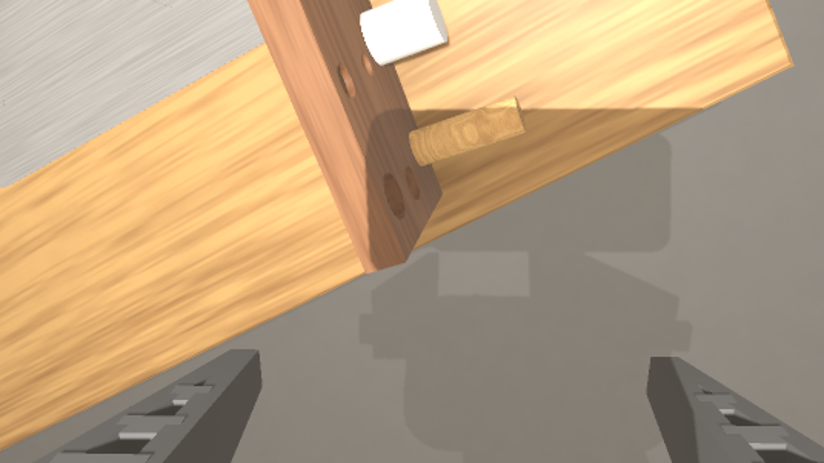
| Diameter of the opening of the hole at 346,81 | 0.016 m |
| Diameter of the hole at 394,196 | 0.023 m |
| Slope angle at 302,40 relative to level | 0 deg |
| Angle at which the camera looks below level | 66 deg |
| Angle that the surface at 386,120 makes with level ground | 90 deg |
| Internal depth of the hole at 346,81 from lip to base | 0.004 m |
